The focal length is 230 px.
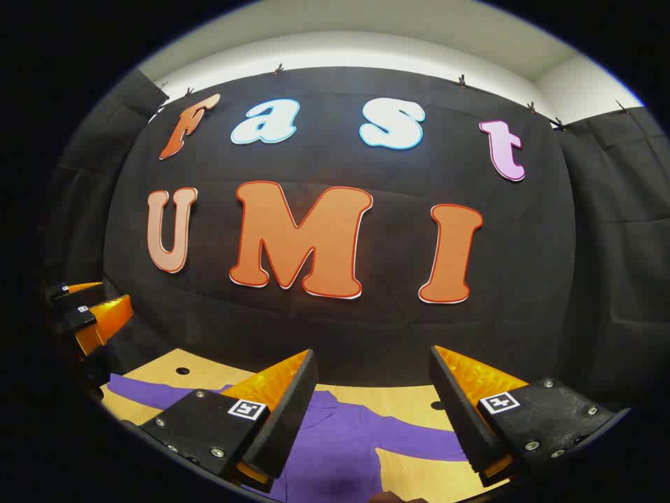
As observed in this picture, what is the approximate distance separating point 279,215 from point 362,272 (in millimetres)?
263

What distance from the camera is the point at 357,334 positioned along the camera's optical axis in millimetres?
573

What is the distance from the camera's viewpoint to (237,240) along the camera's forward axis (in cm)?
56.9

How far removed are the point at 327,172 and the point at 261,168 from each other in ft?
0.614

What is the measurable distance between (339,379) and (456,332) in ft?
1.339

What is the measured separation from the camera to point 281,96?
1.819ft

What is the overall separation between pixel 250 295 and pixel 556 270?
3.288ft

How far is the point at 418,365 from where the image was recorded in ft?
1.908

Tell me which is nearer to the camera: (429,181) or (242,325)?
(429,181)

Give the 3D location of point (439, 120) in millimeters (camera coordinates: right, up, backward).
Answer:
(292, 450, -507)

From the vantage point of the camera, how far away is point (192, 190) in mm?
578

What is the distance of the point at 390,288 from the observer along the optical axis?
1.789 ft

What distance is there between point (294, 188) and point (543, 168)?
0.841 m

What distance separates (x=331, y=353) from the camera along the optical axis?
1.949 feet

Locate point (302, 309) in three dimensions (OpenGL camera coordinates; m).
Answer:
(-0.089, -0.174, -0.572)

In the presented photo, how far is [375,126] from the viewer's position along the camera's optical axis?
20.72 inches

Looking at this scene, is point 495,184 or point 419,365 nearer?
point 495,184

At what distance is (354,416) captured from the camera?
441 mm

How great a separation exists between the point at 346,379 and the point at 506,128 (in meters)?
1.116

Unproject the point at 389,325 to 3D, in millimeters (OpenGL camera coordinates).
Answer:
(144, -229, -561)
